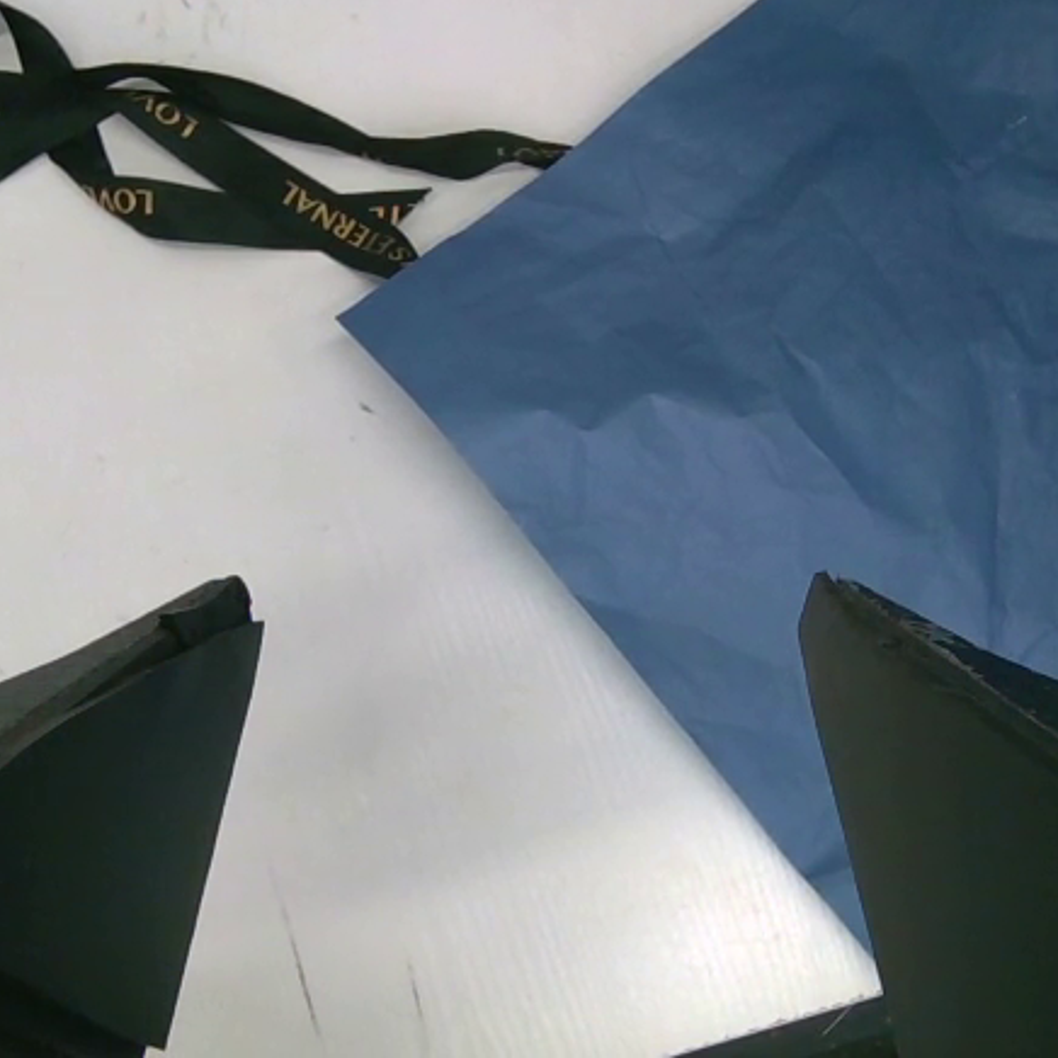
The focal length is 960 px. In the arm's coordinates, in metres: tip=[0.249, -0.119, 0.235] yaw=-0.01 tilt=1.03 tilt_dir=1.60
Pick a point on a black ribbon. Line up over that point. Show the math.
Black ribbon: pixel (44, 105)
Where the gripper would land: (574, 617)
Offset right in the image: about -0.223 m
Offset up in the image: about 0.217 m
Image right, in the arm's axes = (cos(yaw), sin(yaw)) = (cos(-0.01), sin(-0.01)) = (1.000, -0.010)
Image up, in the arm's axes = (-sin(yaw), cos(yaw)) = (0.010, 1.000)
Move = offset right * image right + offset up * image up = -0.223 * (1.000, -0.010) + 0.217 * (0.010, 1.000) = (-0.221, 0.219) m
Target = tip + move = (0.249, -0.119) + (-0.221, 0.219) = (0.028, 0.100) m
Distance to move = sqrt((-0.221)^2 + 0.219^2) = 0.311 m
Already lined up (within 0.02 m)? 0.311 >= 0.02, so no
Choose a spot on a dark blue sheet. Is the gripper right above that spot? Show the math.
Dark blue sheet: pixel (768, 343)
Where the gripper would land: (574, 617)
Offset right in the image: about 0.077 m
Offset up in the image: about 0.106 m
Image right, in the arm's axes = (cos(yaw), sin(yaw)) = (cos(-0.01), sin(-0.01)) = (1.000, -0.010)
Image up, in the arm's axes = (-sin(yaw), cos(yaw)) = (0.010, 1.000)
Move = offset right * image right + offset up * image up = 0.077 * (1.000, -0.010) + 0.106 * (0.010, 1.000) = (0.078, 0.105) m
Target = tip + move = (0.249, -0.119) + (0.078, 0.105) = (0.327, -0.014) m
Distance to move = sqrt(0.078^2 + 0.105^2) = 0.131 m
Lined up (within 0.02 m)? 0.131 >= 0.02, so no
